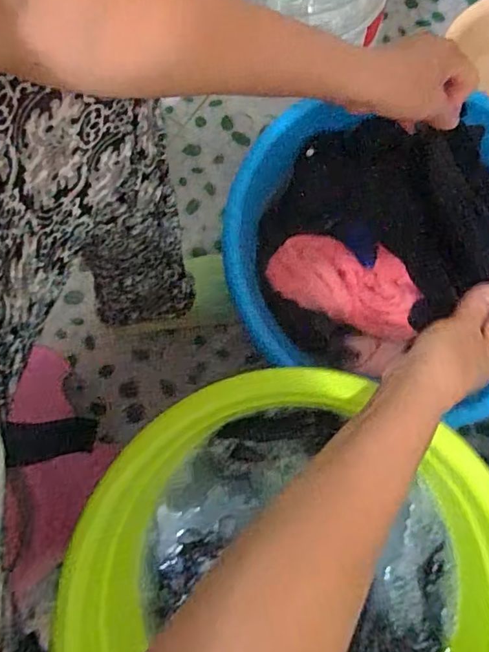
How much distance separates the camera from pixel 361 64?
0.306m

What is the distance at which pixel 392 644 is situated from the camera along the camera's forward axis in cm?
54.6

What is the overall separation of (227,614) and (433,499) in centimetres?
33.2

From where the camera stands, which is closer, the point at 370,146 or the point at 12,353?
the point at 12,353

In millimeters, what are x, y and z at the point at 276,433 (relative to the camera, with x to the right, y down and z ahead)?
(36, 104, 561)

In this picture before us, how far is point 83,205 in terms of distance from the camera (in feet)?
1.210

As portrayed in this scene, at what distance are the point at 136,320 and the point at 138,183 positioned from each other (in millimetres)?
302

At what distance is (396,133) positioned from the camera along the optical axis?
62.5 centimetres

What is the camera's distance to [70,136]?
0.326m

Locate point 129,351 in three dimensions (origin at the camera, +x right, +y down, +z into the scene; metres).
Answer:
(-0.173, 0.027, 0.807)

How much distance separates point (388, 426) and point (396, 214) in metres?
0.406

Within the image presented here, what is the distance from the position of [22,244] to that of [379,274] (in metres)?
0.439

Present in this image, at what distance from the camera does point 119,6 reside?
0.244 meters

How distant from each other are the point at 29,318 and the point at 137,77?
21.9cm

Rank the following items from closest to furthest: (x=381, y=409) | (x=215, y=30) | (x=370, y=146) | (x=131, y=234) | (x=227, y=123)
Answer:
(x=215, y=30) → (x=381, y=409) → (x=131, y=234) → (x=370, y=146) → (x=227, y=123)

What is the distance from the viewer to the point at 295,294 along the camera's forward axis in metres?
0.636

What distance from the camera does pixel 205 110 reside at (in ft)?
2.604

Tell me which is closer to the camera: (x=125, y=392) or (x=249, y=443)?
(x=249, y=443)

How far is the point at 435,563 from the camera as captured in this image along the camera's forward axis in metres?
0.542

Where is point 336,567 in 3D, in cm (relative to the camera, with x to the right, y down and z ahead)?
(4.9, 11.8, 28.8)

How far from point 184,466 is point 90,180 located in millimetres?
325

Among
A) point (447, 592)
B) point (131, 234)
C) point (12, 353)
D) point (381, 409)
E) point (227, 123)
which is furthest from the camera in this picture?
point (227, 123)

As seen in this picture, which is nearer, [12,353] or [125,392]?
[12,353]
